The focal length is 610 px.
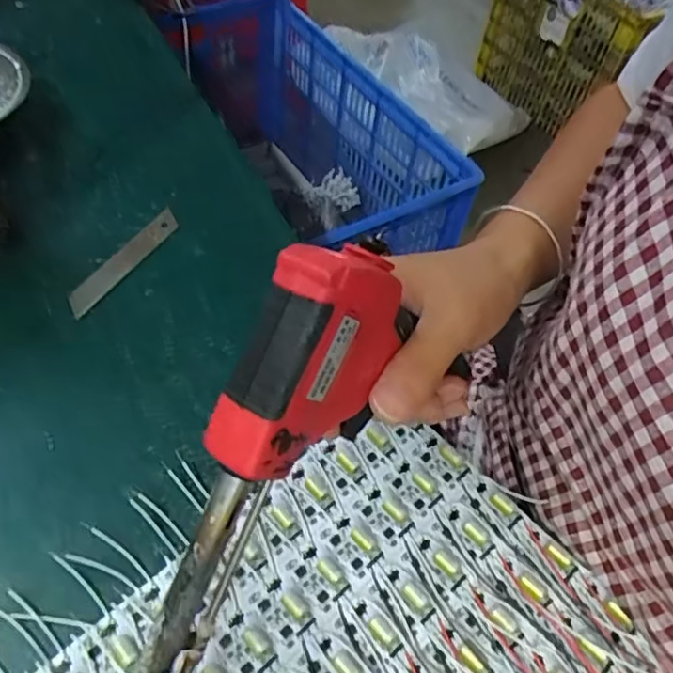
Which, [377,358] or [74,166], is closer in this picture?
[377,358]

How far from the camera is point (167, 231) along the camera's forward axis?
1.372 ft

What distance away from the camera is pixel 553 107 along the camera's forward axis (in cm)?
164.7

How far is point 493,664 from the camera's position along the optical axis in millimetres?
278

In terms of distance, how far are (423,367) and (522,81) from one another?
165.4cm

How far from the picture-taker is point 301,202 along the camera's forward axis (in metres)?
1.252

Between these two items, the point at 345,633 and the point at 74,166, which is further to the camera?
the point at 74,166

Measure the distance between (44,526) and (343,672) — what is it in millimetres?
159

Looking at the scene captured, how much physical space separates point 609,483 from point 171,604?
0.177 meters

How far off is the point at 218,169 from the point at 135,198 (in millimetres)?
67

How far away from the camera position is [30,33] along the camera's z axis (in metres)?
0.539

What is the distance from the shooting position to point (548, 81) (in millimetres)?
1604

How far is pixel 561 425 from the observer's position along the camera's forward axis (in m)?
0.285

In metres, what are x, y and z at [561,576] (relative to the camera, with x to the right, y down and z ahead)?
(0.111, 0.119, 0.302)

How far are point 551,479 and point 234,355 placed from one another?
19.1 cm

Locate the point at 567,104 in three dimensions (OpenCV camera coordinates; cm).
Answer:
(61.7, -62.0, 163.6)

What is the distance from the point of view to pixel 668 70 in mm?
213

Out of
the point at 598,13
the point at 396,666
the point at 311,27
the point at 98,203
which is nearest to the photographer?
the point at 396,666

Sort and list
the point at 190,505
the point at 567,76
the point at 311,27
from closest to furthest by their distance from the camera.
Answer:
the point at 190,505 < the point at 311,27 < the point at 567,76

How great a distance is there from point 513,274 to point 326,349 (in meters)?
0.124

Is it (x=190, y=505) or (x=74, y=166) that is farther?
(x=74, y=166)

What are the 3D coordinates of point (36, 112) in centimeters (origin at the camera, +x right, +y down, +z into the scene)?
(-23.2, -17.3, 47.2)

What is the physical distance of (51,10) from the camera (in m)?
0.566
